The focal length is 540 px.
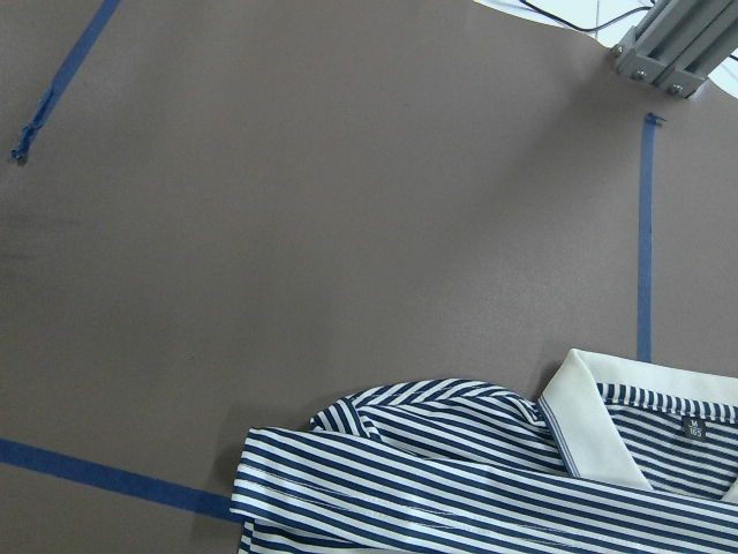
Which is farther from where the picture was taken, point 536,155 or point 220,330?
point 536,155

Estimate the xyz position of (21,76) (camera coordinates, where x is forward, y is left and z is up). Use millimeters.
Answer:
(326, 213, 124)

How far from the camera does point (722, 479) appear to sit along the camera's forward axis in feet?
1.031

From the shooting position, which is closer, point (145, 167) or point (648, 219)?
point (145, 167)

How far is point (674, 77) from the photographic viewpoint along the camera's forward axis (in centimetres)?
41.7

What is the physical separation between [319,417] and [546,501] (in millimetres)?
126

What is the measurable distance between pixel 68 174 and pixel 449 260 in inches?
9.07

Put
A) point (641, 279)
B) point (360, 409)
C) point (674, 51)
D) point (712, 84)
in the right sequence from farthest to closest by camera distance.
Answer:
point (712, 84), point (674, 51), point (641, 279), point (360, 409)

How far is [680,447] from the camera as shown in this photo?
0.316 metres

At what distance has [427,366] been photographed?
12.16 inches

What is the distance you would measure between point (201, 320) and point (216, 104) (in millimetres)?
146

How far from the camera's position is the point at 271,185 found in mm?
332

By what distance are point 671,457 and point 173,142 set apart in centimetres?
35.2

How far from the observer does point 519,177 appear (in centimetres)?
37.4

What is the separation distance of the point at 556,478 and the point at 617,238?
0.174 meters

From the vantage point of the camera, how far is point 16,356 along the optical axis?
26.7 cm

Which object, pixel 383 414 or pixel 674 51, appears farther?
pixel 674 51

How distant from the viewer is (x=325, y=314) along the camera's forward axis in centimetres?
30.8

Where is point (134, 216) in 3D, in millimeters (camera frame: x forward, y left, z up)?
(307, 135, 36)

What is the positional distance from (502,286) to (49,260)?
261mm

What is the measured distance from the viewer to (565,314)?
340mm

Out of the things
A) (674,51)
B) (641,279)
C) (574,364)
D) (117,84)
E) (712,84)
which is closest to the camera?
(574,364)

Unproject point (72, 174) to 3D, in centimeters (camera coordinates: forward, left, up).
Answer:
(30.9, 17.1, 6.1)
